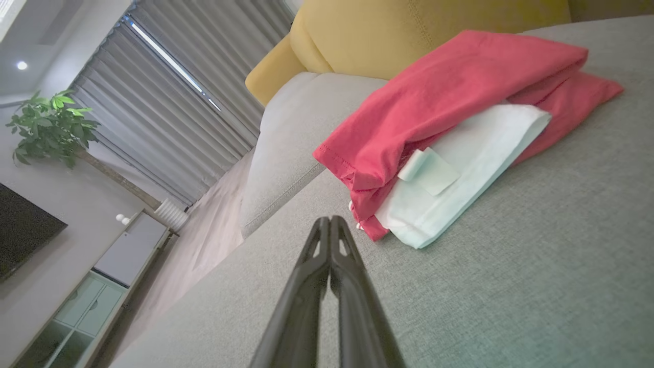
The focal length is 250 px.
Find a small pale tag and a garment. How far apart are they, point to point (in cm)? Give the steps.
Small pale tag: at (429, 171), depth ≈ 19.1 cm
Garment: at (449, 96), depth ≈ 19.9 cm
Gap in the image plane ≈ 6.4 cm
Depth gap = 19.9 - 19.1 = 0.8 cm
Straight-line distance = sqrt(gap in the image plane^2 + depth gap^2) = sqrt(6.4^2 + 0.8^2) = 6.4 cm
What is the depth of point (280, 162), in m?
0.669
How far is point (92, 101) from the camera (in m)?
3.074
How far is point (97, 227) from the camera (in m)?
2.517
